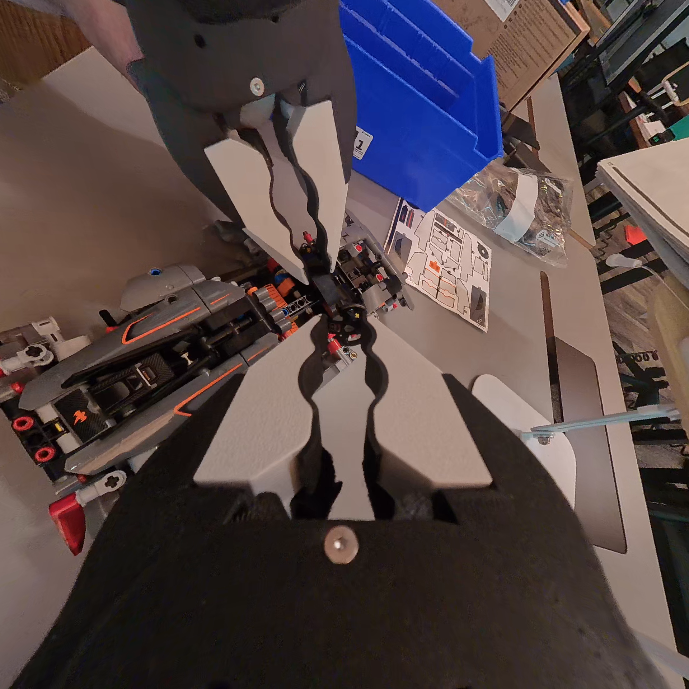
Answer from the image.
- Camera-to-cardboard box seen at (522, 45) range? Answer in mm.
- 528 millimeters
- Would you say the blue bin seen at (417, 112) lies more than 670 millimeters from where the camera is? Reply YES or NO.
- NO
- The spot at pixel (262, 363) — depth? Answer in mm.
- 98 millimeters
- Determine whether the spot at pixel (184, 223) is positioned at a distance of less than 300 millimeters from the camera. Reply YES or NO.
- YES
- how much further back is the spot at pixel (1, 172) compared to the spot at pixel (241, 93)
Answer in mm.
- 65 millimeters
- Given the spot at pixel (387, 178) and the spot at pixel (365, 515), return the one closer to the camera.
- The spot at pixel (365, 515)
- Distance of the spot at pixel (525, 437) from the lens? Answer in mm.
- 310 millimeters
